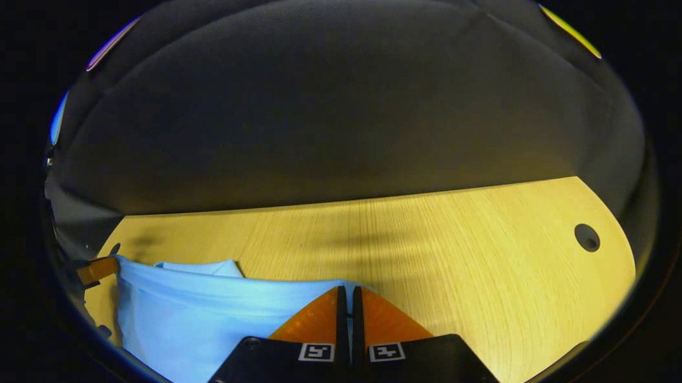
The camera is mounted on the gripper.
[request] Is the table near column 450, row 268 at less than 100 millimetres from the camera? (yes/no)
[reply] no
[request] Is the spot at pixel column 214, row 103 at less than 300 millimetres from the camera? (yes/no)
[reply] yes
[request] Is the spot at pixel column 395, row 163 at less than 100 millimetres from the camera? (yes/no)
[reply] no
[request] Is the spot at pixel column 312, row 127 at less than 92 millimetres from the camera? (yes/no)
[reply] no
